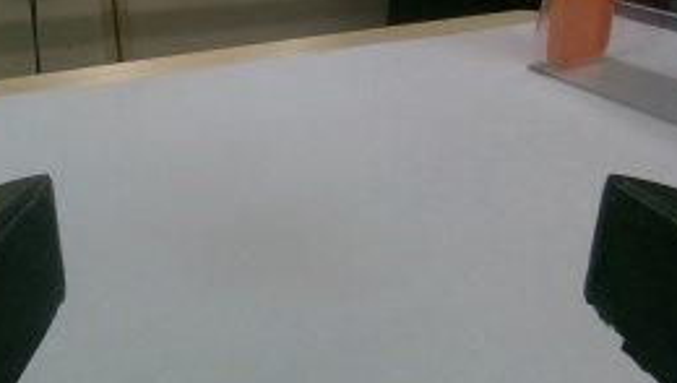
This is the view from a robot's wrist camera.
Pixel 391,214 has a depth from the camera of 11.8 inches.
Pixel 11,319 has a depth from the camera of 2.8 inches.
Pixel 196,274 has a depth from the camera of 9.7 inches.
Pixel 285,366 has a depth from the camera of 8.2 inches.
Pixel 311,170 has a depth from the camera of 13.0 inches.
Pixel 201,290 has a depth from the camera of 9.4 inches.
